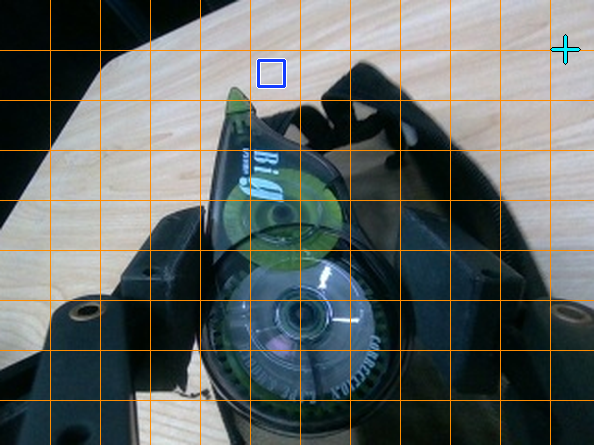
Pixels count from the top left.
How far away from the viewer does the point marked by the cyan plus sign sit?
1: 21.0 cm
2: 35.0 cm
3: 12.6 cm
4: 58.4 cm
1: 21.0 cm
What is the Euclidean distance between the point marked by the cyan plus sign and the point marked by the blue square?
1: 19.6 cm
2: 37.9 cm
1: 19.6 cm
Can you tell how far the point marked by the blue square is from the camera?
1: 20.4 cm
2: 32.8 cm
2: 32.8 cm
